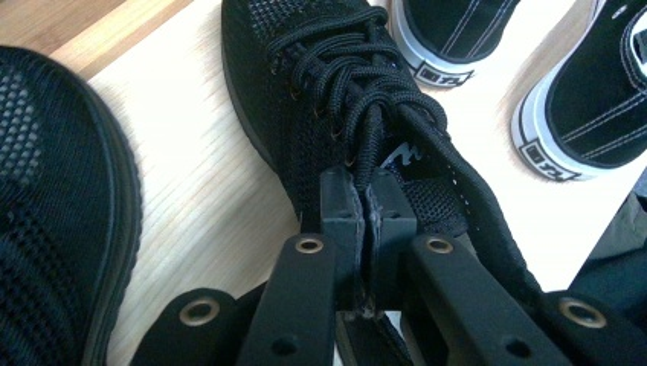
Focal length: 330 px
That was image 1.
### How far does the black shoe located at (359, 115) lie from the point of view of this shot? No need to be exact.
11 cm.

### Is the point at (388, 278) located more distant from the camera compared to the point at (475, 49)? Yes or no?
No.

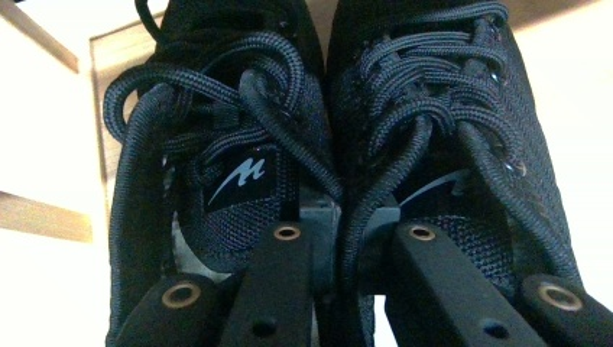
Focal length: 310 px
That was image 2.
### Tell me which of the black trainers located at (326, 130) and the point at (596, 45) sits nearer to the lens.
The black trainers located at (326, 130).

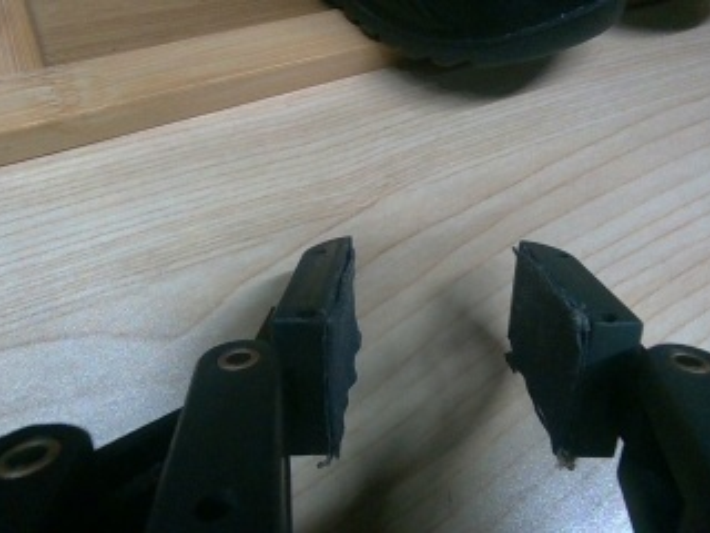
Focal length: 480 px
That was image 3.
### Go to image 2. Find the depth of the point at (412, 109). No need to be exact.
9 cm.

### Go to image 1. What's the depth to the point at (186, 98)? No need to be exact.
21 cm.

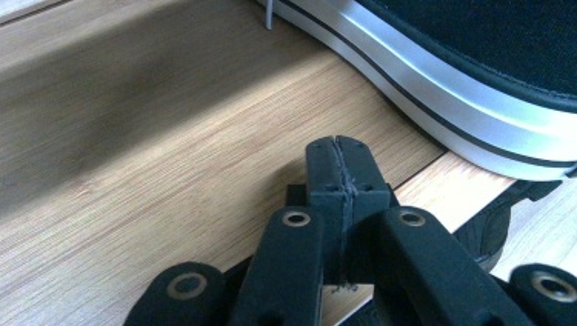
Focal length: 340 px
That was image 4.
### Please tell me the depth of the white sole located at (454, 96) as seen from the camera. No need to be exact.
10 cm.

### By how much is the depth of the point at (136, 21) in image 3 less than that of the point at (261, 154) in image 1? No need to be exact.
4 cm.

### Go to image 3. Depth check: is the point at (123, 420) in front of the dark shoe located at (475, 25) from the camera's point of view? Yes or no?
Yes.

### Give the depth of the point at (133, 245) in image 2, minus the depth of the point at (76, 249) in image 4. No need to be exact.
-2 cm.

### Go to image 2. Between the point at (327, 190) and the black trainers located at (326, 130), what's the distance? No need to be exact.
3 cm.

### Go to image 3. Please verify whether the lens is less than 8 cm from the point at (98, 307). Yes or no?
No.

